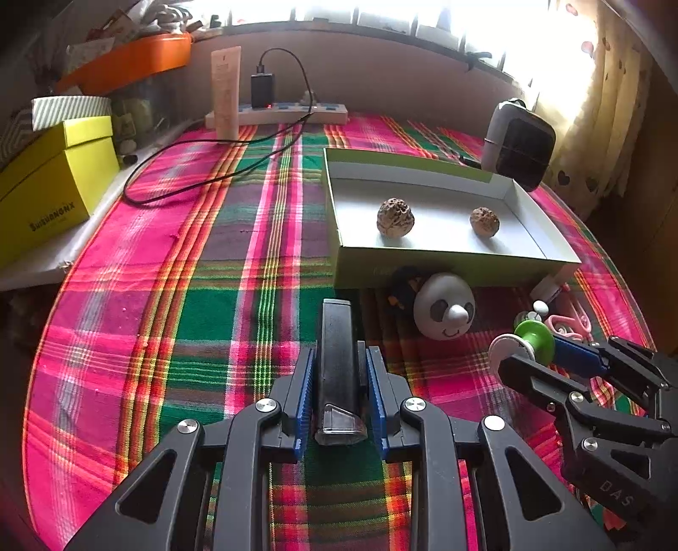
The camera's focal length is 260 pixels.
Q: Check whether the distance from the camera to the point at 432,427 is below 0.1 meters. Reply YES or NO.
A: YES
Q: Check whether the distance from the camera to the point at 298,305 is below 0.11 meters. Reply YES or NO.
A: NO
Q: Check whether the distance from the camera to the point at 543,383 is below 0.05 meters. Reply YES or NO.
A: NO
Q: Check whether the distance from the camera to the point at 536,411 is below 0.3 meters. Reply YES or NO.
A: YES
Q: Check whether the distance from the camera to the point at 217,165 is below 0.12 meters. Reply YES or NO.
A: NO
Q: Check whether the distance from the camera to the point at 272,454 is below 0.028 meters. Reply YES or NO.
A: NO
